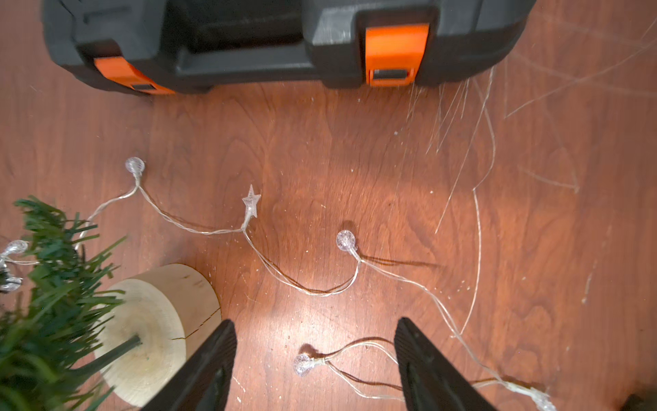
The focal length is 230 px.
From the camera, how far is the surface at 474,265? No need to be exact. Spell it out.
Answer:
One hundred eighty millimetres.
Which one is more in the foreground, the surface at 218,228 or the surface at 133,43?
Answer:
The surface at 133,43.
How far is the surface at 133,43 away from the surface at 218,228? No need to be exact. Spell it out.
Answer:
One hundred fifty-one millimetres.
